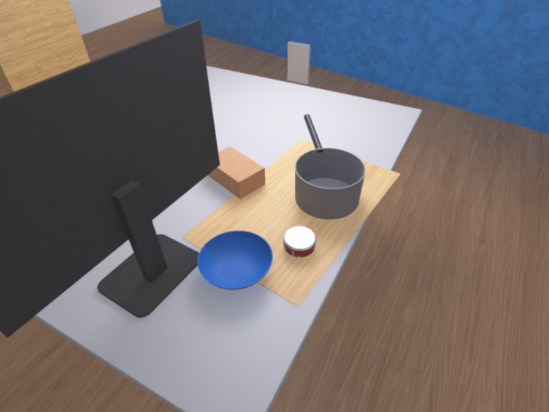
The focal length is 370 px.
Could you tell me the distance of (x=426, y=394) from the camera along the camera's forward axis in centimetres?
152.1

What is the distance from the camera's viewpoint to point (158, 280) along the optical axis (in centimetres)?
90.9

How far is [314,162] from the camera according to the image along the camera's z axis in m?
1.165

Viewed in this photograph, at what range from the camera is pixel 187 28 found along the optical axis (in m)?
0.759

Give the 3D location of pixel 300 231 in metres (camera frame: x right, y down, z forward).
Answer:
(0.069, 0.069, 0.988)

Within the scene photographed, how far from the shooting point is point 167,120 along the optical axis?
80.1 centimetres

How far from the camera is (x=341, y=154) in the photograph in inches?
44.90

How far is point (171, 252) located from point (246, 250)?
0.196 meters

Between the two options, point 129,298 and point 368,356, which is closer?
point 129,298

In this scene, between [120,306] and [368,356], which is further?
[368,356]

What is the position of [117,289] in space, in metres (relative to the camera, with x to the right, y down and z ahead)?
(-0.377, 0.200, 0.892)

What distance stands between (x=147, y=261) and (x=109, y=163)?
262 mm

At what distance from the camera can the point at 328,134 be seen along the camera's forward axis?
4.674 ft

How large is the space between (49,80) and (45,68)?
1482 millimetres

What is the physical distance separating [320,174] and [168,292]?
0.594 metres

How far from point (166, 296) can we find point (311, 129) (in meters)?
0.669

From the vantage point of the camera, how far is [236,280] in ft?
2.992

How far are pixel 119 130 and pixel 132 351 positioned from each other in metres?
0.456

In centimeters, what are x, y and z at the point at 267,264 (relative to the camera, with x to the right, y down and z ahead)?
(-1.7, 14.4, 91.6)

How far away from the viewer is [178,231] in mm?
1047
